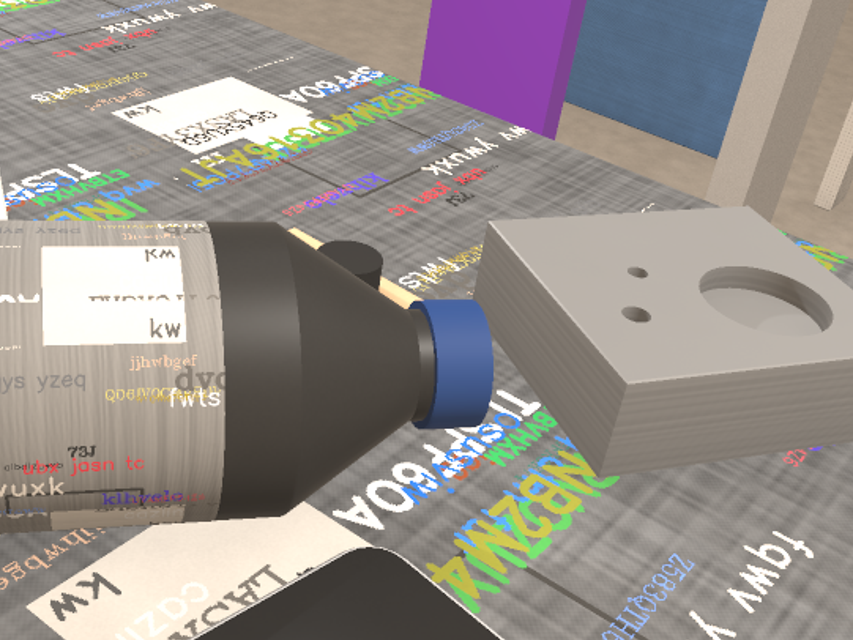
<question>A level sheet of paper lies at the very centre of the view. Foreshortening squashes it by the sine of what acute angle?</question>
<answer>Approx. 32 deg.</answer>
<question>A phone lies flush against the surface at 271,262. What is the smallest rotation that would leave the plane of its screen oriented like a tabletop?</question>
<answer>Approx. 14 deg.</answer>
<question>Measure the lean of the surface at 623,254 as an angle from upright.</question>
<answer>Approx. 90 deg.</answer>
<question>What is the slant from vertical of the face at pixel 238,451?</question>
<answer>Approx. 6 deg.</answer>
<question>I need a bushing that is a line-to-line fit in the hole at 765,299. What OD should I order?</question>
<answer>Approx. 3.7 cm.</answer>
